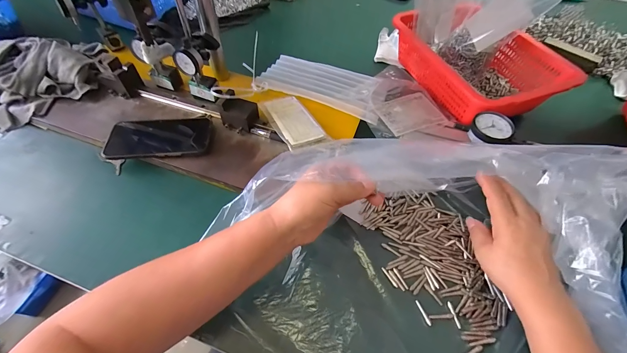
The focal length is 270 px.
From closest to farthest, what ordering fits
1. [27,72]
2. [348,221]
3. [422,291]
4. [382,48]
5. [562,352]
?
[562,352], [422,291], [348,221], [27,72], [382,48]

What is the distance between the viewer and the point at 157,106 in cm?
49.8

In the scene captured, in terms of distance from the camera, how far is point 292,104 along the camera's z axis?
50.4 cm

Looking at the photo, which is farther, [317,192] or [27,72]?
[27,72]

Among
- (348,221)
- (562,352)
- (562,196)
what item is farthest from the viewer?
(348,221)

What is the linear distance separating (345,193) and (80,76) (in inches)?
21.00

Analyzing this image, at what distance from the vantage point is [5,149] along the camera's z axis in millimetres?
461

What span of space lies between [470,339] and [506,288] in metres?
0.07

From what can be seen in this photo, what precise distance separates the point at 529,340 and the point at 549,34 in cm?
74.4

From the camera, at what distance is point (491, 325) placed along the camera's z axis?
321 mm

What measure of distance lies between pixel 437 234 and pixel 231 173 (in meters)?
0.31

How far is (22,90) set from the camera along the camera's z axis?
1.580ft

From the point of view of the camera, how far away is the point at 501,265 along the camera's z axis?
1.002 ft

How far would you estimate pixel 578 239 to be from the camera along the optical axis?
273mm

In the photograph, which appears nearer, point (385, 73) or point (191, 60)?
point (191, 60)

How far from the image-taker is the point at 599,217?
0.31 meters

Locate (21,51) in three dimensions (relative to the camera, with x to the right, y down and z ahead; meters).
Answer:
(-0.522, -0.223, 0.492)

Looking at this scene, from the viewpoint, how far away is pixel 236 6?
73.4 centimetres

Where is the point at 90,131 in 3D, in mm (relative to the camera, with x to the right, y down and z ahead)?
(-394, -79, 485)

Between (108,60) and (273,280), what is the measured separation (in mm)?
472

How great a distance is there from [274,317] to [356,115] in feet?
1.17

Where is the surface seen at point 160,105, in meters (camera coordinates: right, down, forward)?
(-0.279, -0.129, 0.500)

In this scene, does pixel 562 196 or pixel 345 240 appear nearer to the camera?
pixel 562 196
